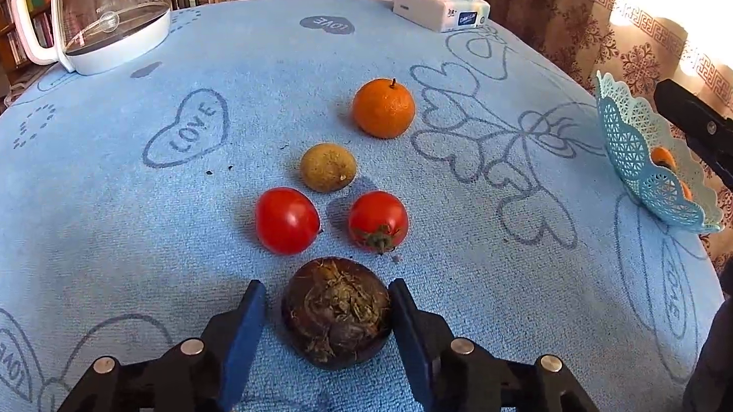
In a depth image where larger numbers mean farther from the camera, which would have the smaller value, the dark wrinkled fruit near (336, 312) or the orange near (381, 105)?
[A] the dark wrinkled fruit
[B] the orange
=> A
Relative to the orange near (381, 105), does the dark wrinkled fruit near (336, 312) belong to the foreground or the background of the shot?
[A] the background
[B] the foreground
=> B
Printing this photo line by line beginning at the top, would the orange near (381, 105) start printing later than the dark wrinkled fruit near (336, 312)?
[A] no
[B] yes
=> A
